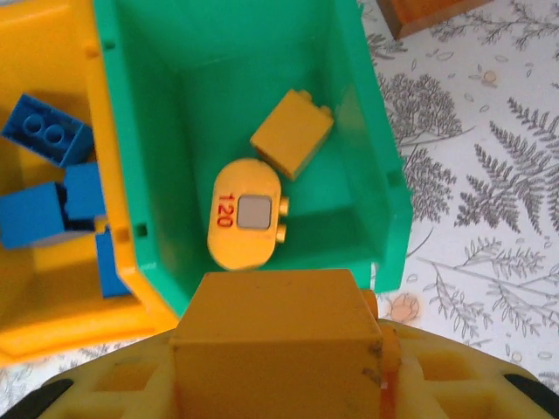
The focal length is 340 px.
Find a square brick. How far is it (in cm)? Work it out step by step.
Position in the image: (291, 133)
Endpoints: (271, 160), (315, 105)
Apparent size = √((315 − 271)² + (160 − 105)²) = 70 px
Physical size ≈ 4.0 cm
Distance = focal length × physical size / apparent size = 340 × 4.0 / 70 = 19.4 cm
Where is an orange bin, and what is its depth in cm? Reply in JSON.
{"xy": [52, 323], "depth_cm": 18.5}
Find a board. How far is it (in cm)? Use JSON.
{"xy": [428, 13], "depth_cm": 21.1}
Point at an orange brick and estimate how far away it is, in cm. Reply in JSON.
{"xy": [271, 323], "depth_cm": 6.1}
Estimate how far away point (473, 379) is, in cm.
6.0
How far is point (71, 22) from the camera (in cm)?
17.2
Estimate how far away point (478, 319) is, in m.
0.21
